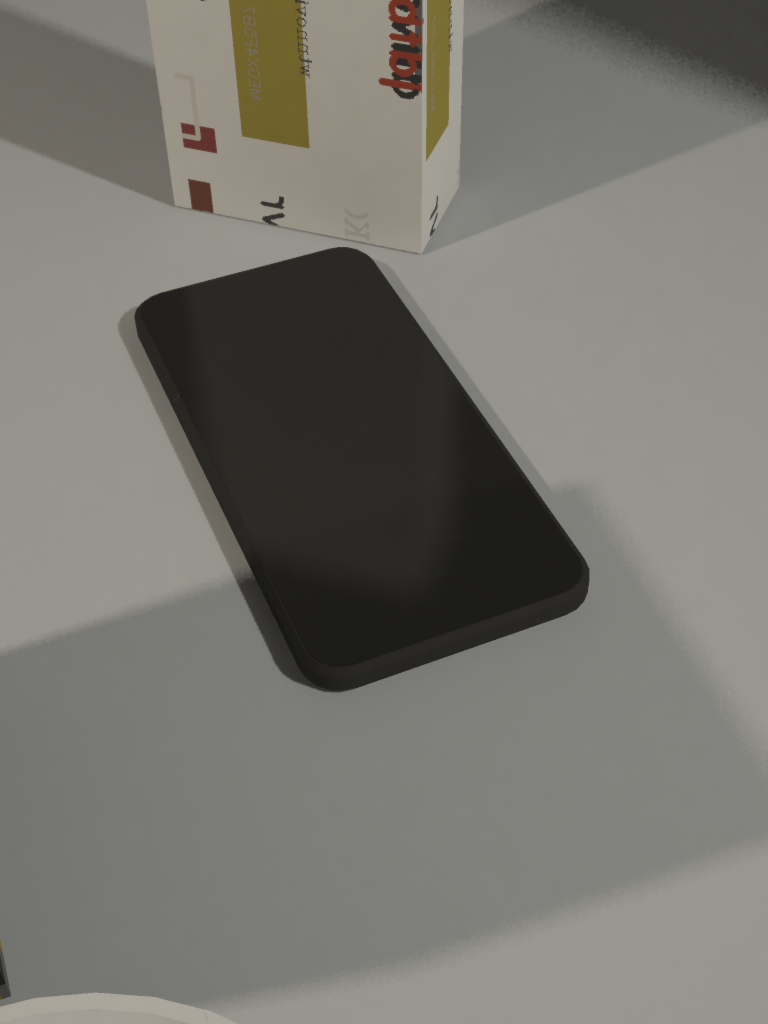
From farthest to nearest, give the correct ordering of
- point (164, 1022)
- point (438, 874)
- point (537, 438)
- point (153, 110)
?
point (153, 110) > point (537, 438) > point (438, 874) > point (164, 1022)

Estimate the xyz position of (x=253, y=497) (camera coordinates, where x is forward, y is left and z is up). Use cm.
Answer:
(36.9, 3.3, 0.4)

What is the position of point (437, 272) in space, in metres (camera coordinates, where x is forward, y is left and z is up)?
(0.448, -0.017, 0.074)

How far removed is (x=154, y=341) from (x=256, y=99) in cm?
8.2

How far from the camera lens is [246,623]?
351 millimetres

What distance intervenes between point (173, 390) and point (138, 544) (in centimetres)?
5.2

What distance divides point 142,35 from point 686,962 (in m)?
0.411

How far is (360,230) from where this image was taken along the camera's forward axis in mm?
455

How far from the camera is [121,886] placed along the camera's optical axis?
30.2 centimetres

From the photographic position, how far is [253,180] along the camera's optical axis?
0.456m

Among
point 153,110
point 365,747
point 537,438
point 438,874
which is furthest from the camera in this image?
point 153,110

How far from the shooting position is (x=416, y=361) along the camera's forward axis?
15.97 inches

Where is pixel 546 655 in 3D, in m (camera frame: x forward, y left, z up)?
(0.343, -0.038, -0.034)

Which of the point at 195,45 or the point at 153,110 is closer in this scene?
the point at 195,45

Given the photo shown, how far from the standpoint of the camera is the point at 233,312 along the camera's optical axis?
42.2cm

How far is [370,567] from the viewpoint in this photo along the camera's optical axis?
352mm

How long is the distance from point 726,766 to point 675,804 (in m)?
0.016

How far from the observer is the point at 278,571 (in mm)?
352

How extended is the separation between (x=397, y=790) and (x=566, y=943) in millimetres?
50

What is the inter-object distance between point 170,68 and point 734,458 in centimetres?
20.4

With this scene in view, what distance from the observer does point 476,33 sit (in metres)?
0.552

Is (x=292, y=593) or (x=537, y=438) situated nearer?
(x=292, y=593)
